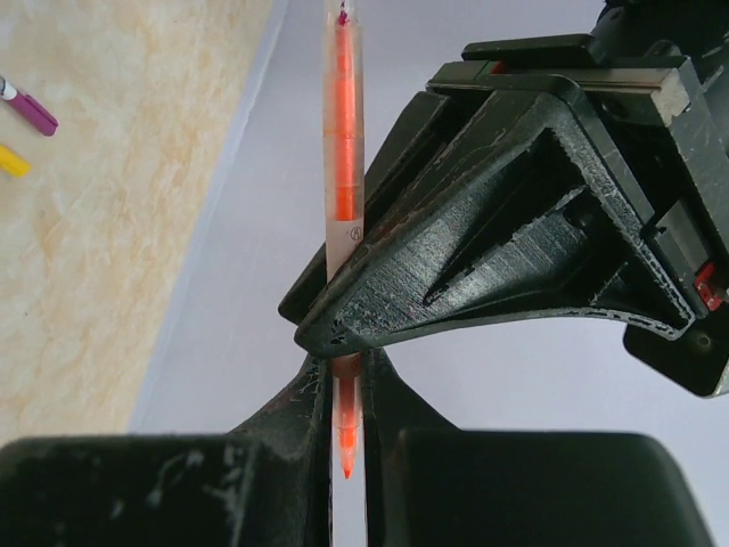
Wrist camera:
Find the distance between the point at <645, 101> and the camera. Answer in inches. 3.4 inches
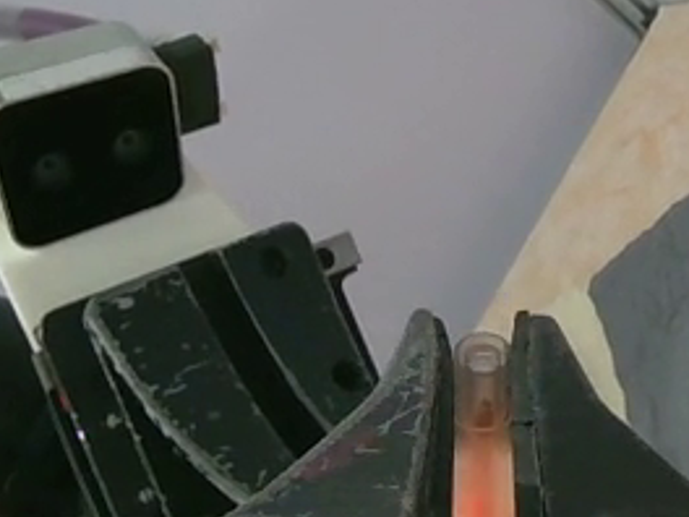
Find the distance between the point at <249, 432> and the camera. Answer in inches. 8.6 inches
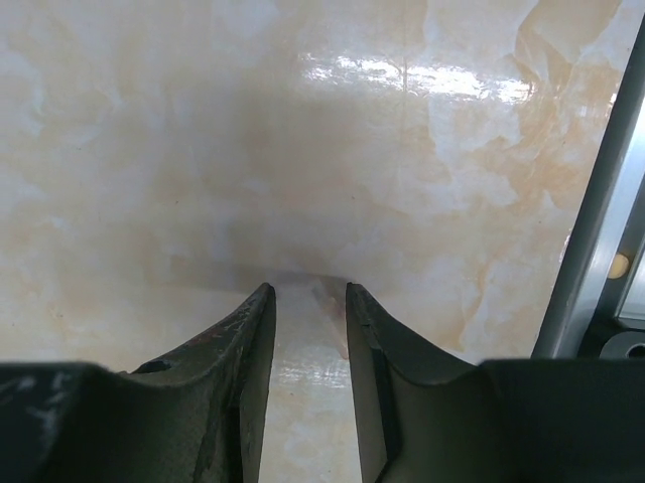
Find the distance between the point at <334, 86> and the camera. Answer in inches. 5.1 inches
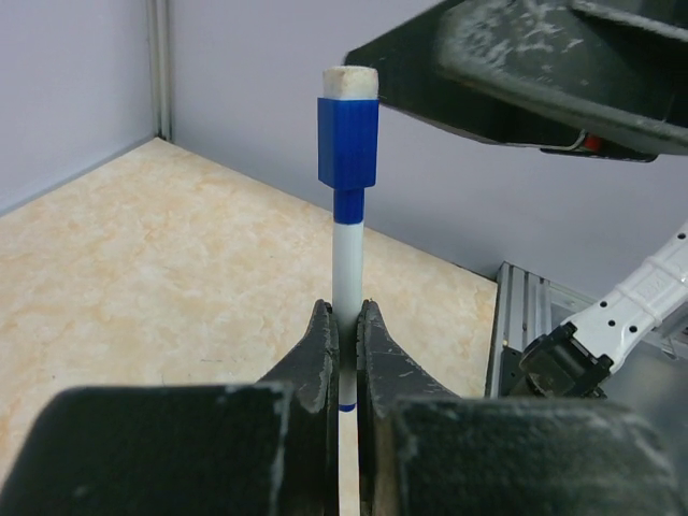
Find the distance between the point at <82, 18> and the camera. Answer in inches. 23.8 inches
